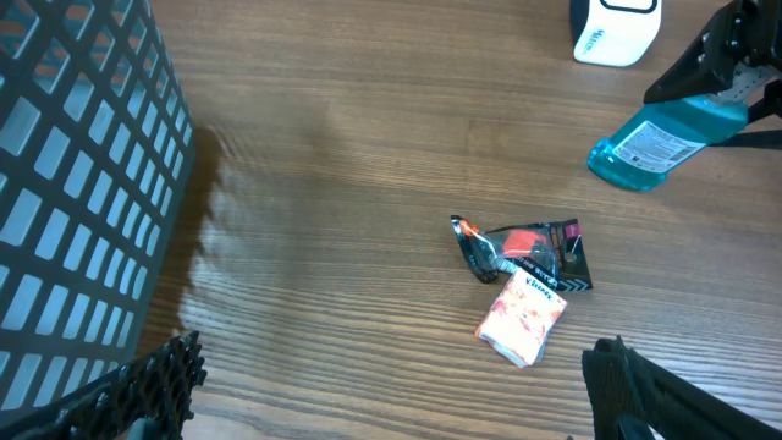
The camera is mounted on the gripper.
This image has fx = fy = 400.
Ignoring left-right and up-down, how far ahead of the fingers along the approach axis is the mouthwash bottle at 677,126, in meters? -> 0.27 m
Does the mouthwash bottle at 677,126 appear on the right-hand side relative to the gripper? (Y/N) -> Y
